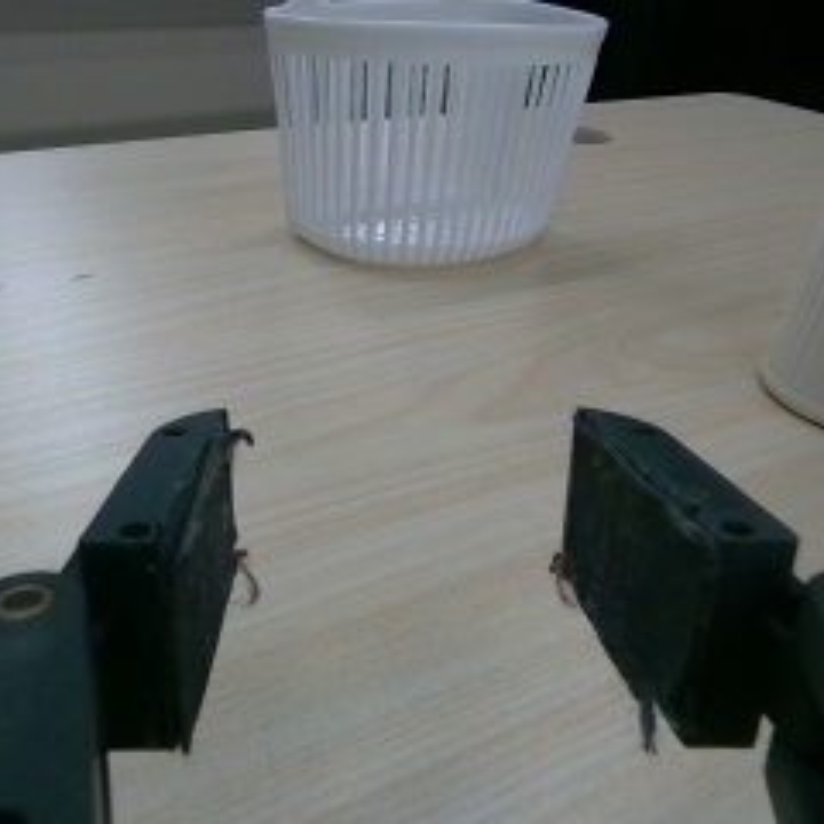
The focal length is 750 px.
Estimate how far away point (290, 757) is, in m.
0.141
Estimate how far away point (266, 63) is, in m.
1.612
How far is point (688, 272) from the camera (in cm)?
33.5
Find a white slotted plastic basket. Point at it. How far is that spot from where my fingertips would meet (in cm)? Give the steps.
Where the fingertips would meet: at (406, 462), depth ≈ 11.4 cm
White slotted plastic basket: at (427, 87), depth ≈ 27.4 cm
Forward = object depth - fingertip depth = 27.4 - 11.4 = 16.0 cm
Right of the fingertips ≈ 2.2 cm
Down from the fingertips ≈ -12.7 cm
Total distance = √(forward² + right² + down²) = √(16.0² + 2.2² + (-12.7)²) = 20.5 cm
